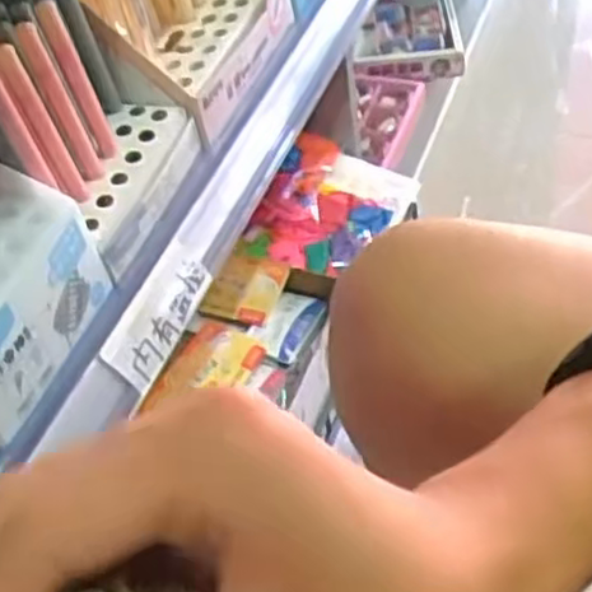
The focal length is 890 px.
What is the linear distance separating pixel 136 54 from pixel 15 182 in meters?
0.124

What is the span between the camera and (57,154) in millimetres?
463

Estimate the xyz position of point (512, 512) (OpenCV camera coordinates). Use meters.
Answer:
(0.057, 0.057, 0.234)

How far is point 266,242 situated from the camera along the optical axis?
2.790ft

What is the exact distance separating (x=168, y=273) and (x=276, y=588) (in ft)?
1.087

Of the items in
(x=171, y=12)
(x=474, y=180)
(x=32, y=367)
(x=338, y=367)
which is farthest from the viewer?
(x=474, y=180)

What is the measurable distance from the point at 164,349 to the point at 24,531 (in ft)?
1.020

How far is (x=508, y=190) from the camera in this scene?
1250 mm

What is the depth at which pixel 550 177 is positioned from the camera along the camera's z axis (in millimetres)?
1259

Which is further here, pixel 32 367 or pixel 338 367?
pixel 32 367

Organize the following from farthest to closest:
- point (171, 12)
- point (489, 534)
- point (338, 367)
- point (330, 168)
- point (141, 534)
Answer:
1. point (330, 168)
2. point (171, 12)
3. point (338, 367)
4. point (489, 534)
5. point (141, 534)

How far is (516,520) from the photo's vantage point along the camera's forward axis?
0.232 meters

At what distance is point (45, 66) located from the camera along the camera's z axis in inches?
17.68

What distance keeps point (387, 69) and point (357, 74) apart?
0.141 feet

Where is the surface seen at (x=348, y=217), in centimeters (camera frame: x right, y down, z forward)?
(5.2, -7.8, 86.8)

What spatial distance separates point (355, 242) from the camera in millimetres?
855

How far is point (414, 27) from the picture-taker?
4.214 ft

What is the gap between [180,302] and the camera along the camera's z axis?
0.515 metres

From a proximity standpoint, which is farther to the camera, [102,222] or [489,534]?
[102,222]

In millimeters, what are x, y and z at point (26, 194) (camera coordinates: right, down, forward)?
(-135, -51, 449)

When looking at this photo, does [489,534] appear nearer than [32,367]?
Yes

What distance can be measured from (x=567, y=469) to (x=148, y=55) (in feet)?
1.281

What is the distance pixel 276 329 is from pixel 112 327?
285mm
